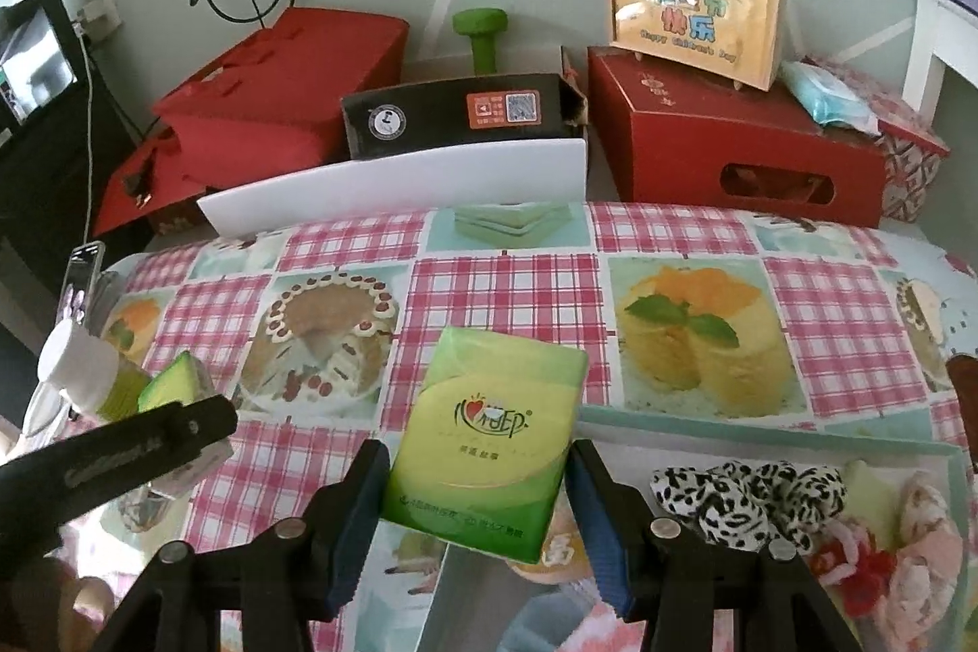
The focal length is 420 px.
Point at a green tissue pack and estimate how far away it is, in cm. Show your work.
Location: (481, 455)
Endpoints: (410, 415), (565, 460)
Apparent size = √((565 - 410)² + (460 - 415)²) = 161 px
True size ≈ 4.4 cm
Depth = focal length × true size / apparent size = 420 × 4.4 / 161 = 11.5 cm
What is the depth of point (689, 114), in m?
0.29
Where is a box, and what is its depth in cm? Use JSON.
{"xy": [684, 138], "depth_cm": 30.2}
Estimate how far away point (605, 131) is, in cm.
40.6
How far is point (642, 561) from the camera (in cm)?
6.8
